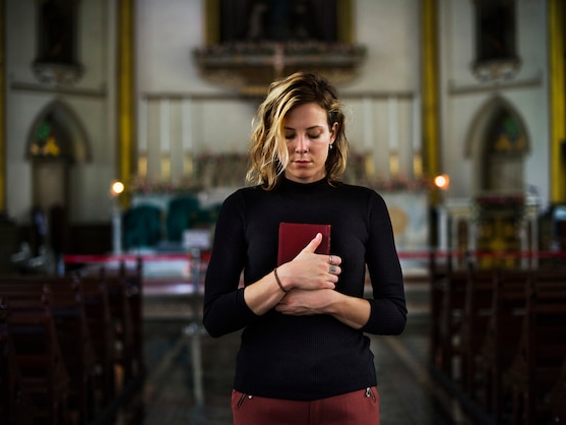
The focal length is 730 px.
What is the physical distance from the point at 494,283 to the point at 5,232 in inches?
350

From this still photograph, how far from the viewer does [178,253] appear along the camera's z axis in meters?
11.2

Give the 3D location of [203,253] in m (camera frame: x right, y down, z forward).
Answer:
(-0.94, 0.49, 8.67)

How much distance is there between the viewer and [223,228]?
1562mm

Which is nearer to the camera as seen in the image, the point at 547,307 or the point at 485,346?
the point at 547,307

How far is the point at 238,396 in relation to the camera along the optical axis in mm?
1547

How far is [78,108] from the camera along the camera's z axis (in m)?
13.1

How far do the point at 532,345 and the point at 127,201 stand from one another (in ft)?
34.7

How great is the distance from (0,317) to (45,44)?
10948mm

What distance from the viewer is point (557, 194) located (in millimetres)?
11673

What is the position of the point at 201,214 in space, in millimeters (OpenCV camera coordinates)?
(-1328, 25, 11945)

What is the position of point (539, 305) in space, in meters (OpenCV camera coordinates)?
(1.23, 0.44, 3.47)

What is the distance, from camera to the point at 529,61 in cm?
1248

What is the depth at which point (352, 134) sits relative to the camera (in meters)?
13.7

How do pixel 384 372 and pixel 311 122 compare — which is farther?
pixel 384 372

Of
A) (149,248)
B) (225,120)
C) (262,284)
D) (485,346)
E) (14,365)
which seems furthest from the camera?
(225,120)

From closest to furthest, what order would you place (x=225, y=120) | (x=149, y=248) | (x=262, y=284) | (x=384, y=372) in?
1. (x=262, y=284)
2. (x=384, y=372)
3. (x=149, y=248)
4. (x=225, y=120)

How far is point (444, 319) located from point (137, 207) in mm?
7419

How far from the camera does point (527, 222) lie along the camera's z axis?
9504mm

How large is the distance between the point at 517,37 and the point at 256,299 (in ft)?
40.4

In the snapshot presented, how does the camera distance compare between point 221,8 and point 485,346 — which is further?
point 221,8

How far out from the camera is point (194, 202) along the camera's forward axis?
11986 millimetres

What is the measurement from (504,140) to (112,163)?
285 inches
